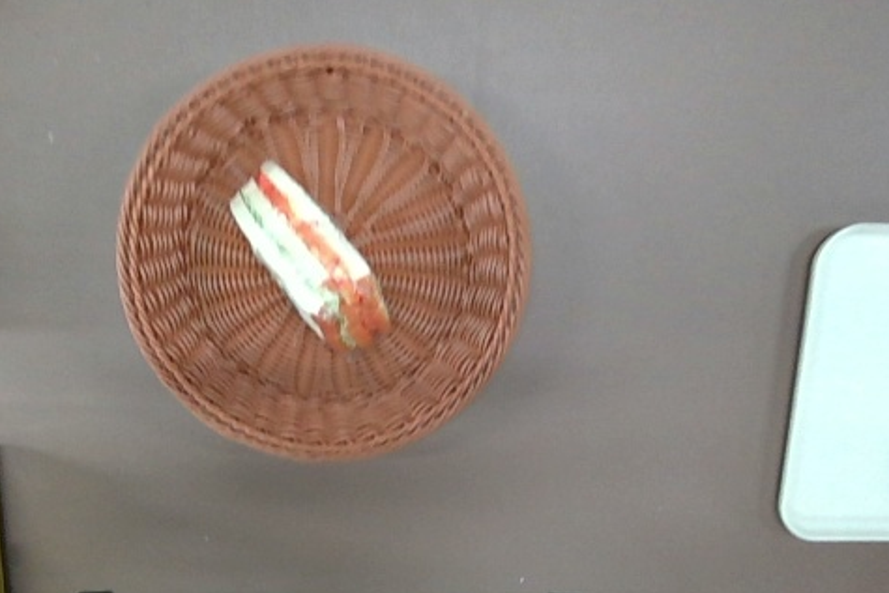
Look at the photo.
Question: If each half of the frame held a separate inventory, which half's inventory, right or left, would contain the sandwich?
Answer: left

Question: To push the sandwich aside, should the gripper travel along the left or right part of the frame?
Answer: left

